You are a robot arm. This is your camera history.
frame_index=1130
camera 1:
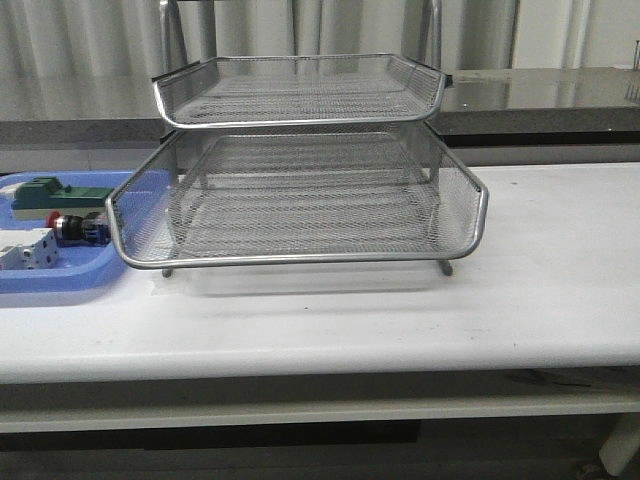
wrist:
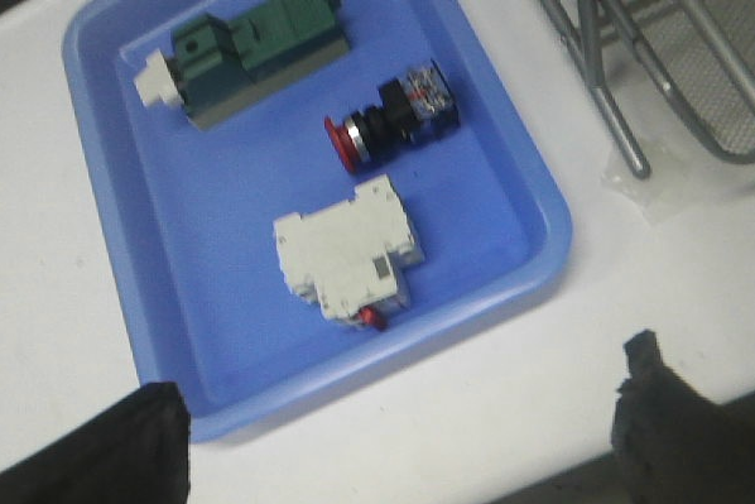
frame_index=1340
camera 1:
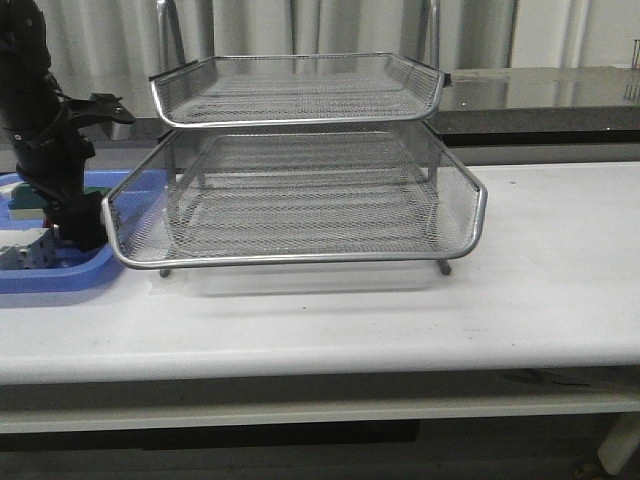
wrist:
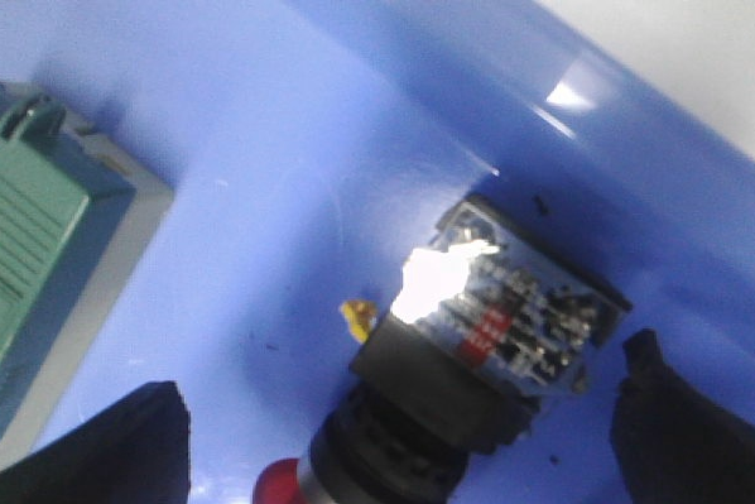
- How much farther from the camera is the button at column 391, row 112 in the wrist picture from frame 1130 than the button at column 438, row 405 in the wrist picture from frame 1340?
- 25.6 cm
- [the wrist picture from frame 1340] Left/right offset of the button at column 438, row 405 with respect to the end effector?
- right by 0.7 cm
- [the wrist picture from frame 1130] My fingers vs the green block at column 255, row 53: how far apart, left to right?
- left by 8.4 cm
